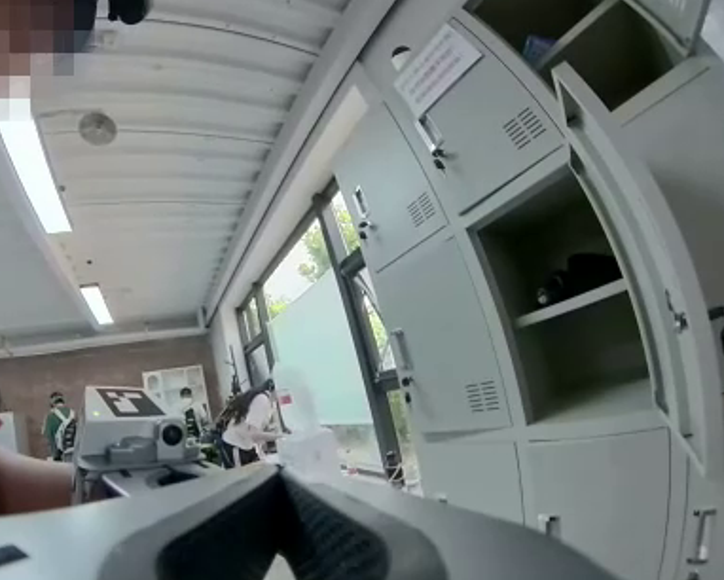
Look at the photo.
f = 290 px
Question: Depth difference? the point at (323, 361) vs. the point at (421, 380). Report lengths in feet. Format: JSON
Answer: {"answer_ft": 5.9}

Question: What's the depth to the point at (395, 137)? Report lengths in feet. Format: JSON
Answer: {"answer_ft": 2.5}

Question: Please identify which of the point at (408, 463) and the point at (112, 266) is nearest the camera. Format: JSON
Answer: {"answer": "point at (408, 463)"}

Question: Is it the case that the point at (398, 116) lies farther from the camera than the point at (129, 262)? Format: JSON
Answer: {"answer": false}

